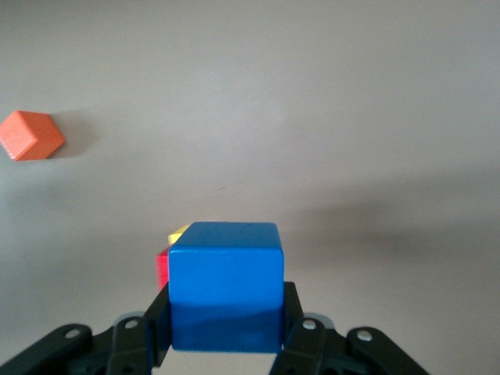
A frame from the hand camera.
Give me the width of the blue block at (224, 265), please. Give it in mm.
That'd be about 49 mm.
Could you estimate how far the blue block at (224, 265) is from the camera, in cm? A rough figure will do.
Roughly 13 cm.
